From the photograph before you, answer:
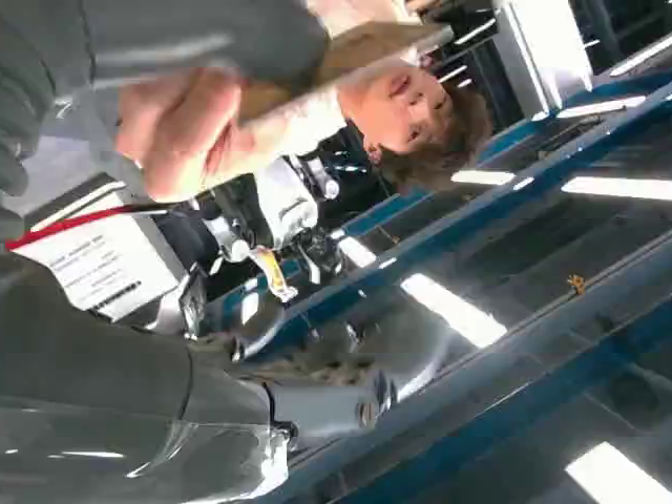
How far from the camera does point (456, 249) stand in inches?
144.85

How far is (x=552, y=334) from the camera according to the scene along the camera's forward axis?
2322 millimetres

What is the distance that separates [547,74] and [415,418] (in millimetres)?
4259

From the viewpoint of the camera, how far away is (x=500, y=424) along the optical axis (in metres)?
2.16

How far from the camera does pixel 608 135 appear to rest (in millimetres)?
3843

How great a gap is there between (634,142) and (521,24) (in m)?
1.82

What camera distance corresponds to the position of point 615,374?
2.15 metres

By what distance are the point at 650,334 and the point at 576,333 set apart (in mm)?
314

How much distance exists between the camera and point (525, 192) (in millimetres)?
3743

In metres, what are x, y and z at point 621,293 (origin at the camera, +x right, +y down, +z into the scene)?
(1.465, 0.214, 2.323)

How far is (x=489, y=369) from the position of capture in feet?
7.63

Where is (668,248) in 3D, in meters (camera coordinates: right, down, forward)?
(1.694, -0.018, 2.302)

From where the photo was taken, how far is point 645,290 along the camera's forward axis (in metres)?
2.35

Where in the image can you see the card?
(339, 58)
